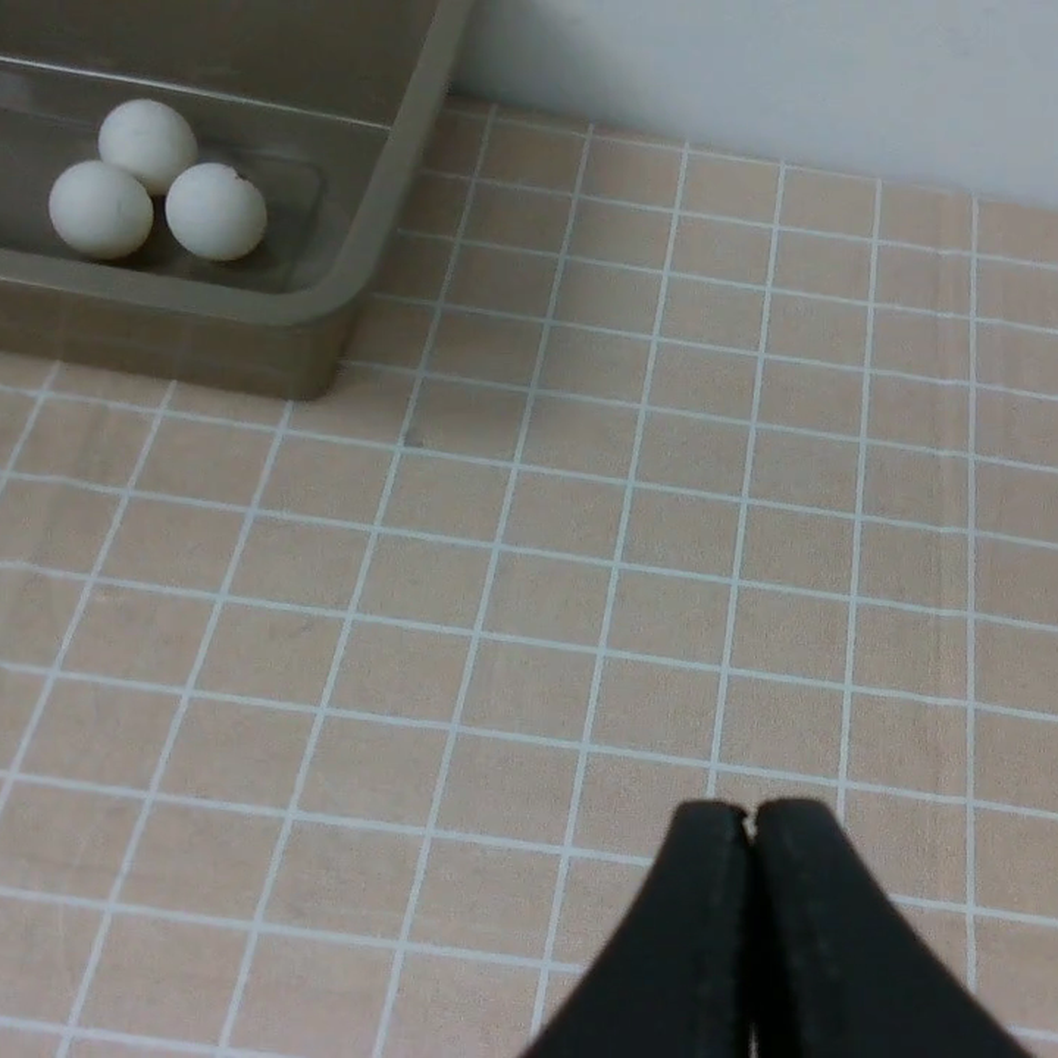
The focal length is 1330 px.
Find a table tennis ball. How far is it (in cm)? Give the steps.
Location: (99, 200)
Edge pixels: (67, 243), (133, 178)
Apparent size = √((133 − 67)² + (243 − 178)²) = 93 px
Physical size ≈ 3.8 cm
Depth = focal length × physical size ÷ apparent size = 1330 × 3.8 ÷ 93 = 54.3 cm
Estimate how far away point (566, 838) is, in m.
0.47
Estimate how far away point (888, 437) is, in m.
0.57
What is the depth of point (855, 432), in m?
0.57
